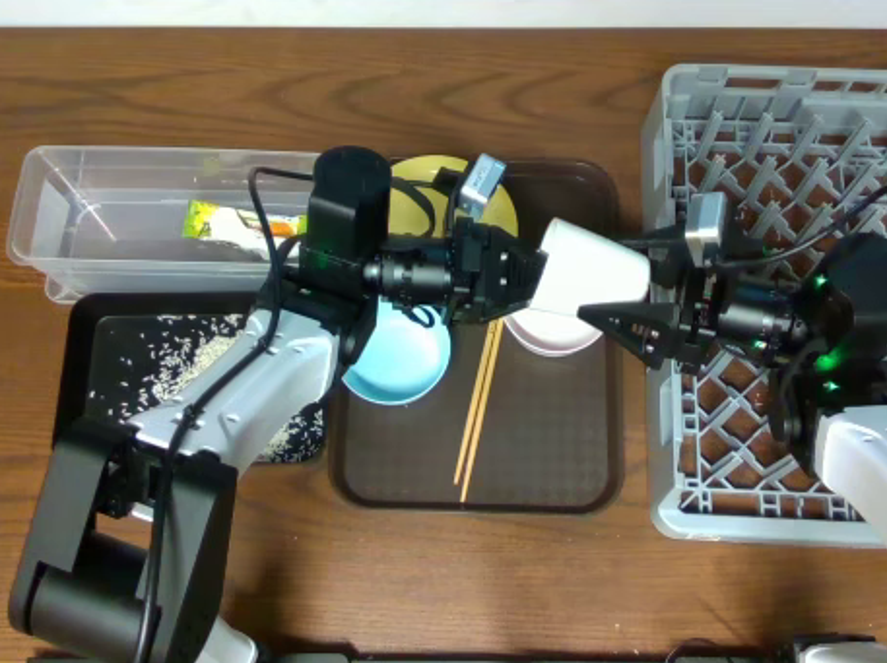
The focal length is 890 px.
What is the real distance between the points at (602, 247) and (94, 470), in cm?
42.9
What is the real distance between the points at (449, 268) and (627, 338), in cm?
15.0
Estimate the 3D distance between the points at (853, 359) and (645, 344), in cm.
15.0
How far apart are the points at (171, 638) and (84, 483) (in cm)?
9.1
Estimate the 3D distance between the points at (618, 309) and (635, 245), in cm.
6.5
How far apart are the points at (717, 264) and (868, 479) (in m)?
0.20
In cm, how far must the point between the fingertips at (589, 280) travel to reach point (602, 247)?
3.1
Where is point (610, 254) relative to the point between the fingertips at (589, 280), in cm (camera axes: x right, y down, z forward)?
2.0, -2.2, 1.3
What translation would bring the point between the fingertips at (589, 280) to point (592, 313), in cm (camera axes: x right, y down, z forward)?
0.0, 2.7, -2.0
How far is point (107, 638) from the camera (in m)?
0.45
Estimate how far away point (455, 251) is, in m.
0.67
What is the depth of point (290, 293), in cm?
65.3
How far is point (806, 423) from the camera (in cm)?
63.2
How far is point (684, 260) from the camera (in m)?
0.71
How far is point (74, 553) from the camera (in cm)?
45.6
